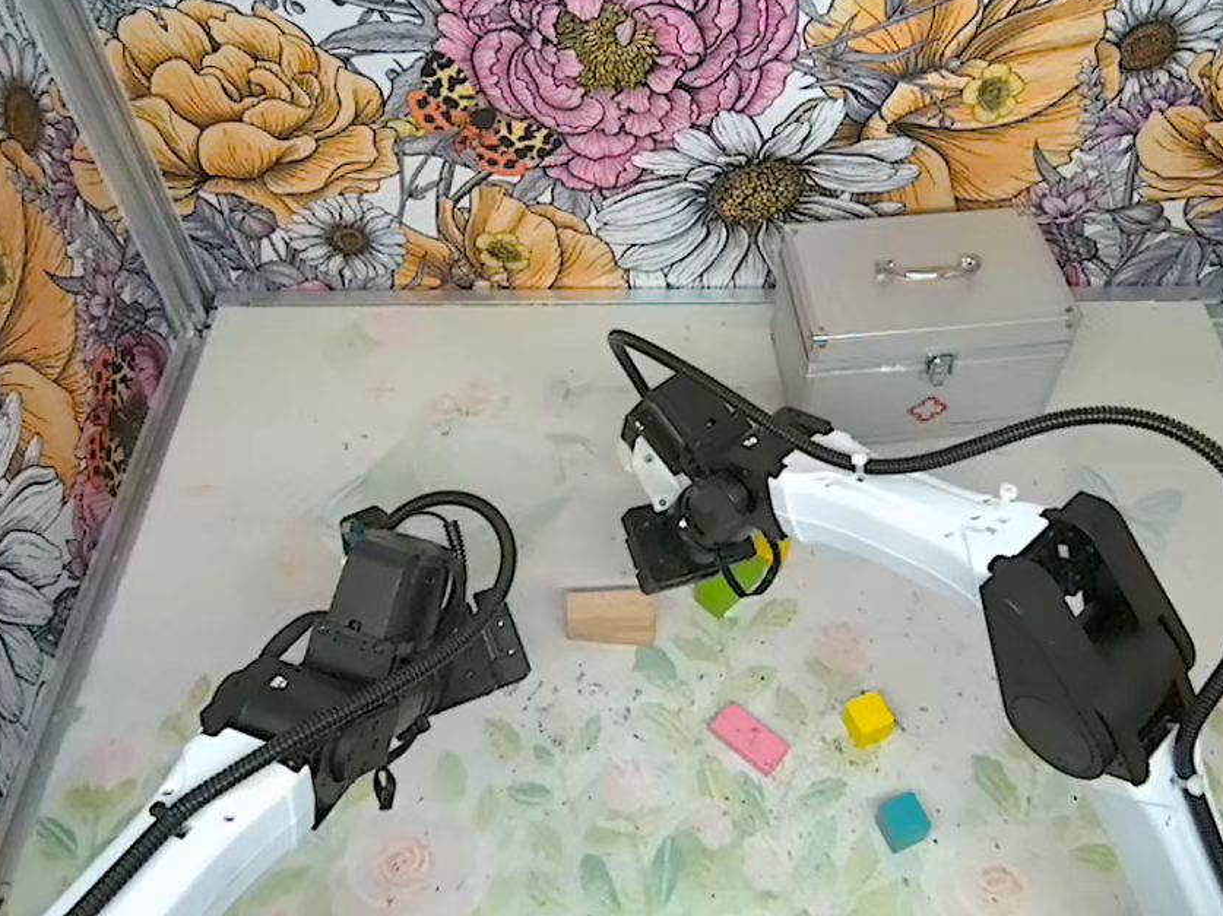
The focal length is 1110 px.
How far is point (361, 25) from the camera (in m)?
1.022
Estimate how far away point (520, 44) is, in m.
1.037
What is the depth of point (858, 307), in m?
1.021
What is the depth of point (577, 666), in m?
0.955
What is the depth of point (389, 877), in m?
0.844
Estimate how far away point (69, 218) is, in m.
1.034
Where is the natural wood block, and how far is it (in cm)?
(586, 614), 94.9 cm
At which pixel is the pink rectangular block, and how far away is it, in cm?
(763, 748), 90.6 cm
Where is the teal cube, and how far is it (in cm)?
(903, 818), 86.8 cm
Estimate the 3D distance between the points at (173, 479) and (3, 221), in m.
0.289
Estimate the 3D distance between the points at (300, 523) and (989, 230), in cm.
72.0
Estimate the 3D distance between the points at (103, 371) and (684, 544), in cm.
63.5
